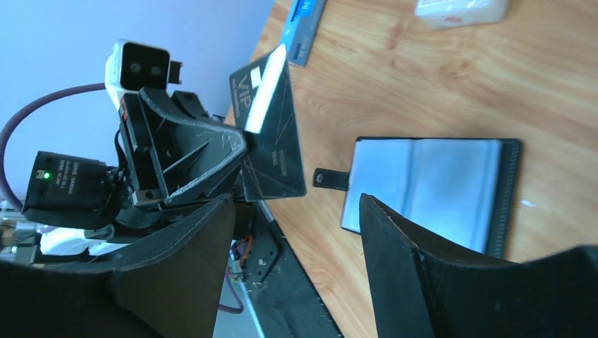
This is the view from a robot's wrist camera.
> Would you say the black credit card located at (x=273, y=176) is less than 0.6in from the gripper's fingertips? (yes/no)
No.
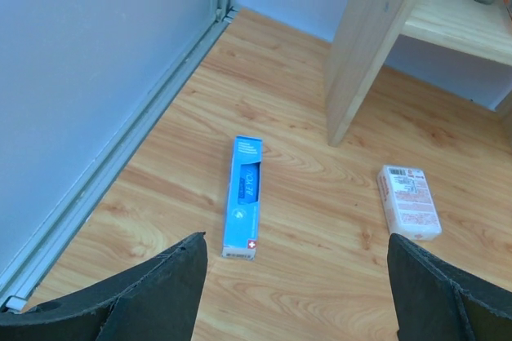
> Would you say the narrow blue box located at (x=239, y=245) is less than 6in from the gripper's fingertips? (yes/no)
No.
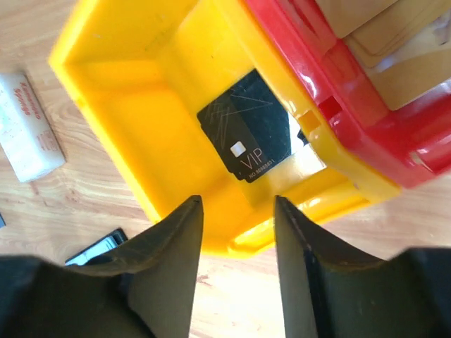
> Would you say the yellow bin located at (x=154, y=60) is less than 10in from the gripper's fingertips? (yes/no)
Yes.
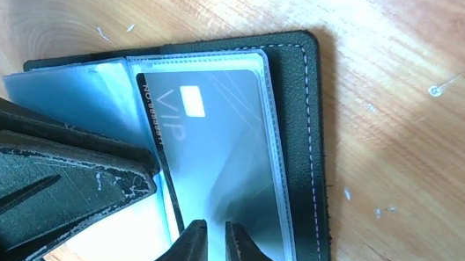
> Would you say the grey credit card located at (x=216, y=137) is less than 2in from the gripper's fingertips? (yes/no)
Yes.
